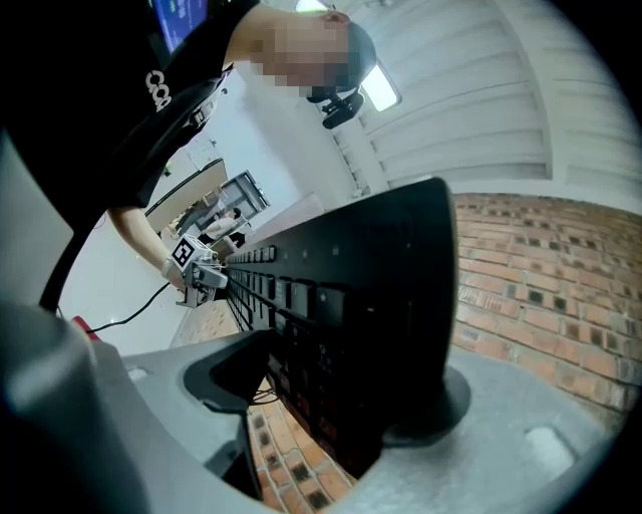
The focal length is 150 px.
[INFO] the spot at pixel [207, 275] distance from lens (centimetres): 26.8
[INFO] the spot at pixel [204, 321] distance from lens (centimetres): 110.6
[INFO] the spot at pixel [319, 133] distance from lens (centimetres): 158.2
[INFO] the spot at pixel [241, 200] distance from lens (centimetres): 520.6
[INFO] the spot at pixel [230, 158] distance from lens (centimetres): 371.8
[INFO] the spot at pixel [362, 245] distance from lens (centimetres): 6.8
